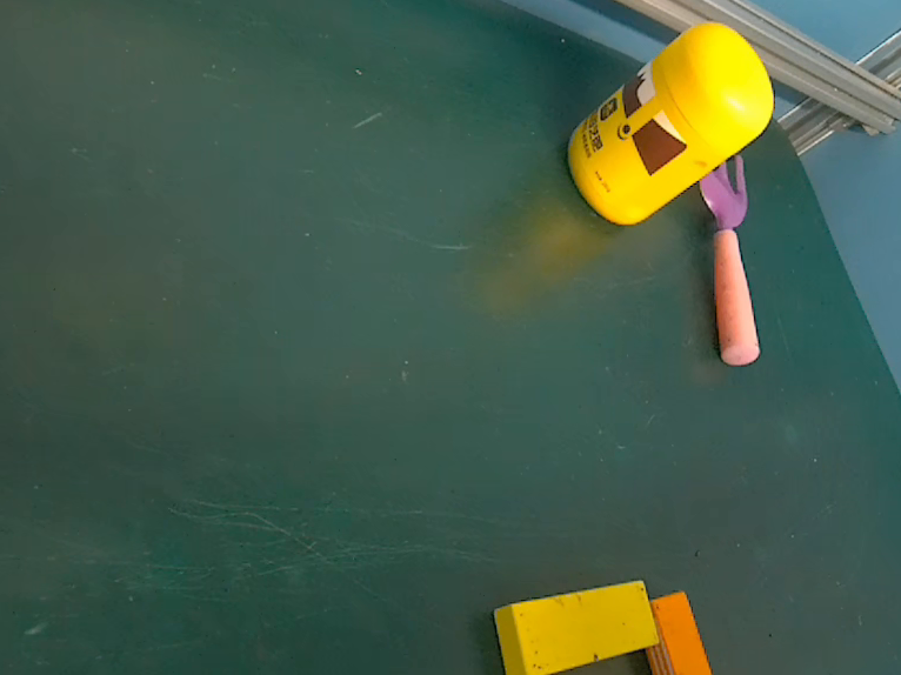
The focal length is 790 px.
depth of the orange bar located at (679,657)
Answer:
37.2 centimeters
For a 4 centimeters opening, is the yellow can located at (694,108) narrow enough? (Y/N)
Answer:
N
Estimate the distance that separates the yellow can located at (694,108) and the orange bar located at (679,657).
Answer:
26.4 centimeters
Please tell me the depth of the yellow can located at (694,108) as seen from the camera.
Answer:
43.2 centimeters
